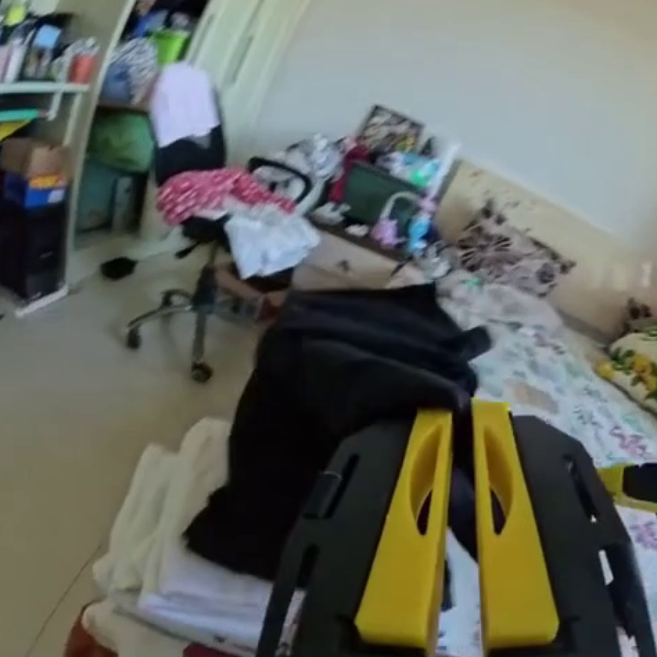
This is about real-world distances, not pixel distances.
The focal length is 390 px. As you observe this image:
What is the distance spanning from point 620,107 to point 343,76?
2148 mm

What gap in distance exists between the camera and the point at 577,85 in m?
2.229

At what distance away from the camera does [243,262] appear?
1535 mm

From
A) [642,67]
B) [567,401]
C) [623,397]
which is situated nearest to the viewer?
[567,401]

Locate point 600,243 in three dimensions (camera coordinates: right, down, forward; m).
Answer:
(1.996, -0.741, 2.445)

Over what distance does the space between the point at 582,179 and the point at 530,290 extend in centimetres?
106.8

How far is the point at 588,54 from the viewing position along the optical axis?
2.113 metres

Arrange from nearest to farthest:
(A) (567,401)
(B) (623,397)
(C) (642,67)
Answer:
1. (A) (567,401)
2. (B) (623,397)
3. (C) (642,67)

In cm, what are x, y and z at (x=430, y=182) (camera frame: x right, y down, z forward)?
(64.1, -102.4, 256.3)

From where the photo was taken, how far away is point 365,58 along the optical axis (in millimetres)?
2763

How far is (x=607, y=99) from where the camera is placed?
2.164 m

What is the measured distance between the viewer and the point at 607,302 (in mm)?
2454

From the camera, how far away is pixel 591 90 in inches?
86.49

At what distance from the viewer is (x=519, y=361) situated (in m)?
1.525

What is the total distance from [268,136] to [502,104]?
1.890 m

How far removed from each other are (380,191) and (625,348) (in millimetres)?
1857

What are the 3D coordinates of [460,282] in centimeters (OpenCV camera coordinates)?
(75.8, -28.7, 219.8)

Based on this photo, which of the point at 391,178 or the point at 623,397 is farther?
the point at 391,178

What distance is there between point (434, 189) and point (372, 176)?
0.463 m

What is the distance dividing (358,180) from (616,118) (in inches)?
78.53

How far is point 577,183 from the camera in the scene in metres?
2.462

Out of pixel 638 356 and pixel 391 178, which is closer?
pixel 638 356

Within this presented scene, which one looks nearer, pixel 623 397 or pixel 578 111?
pixel 623 397
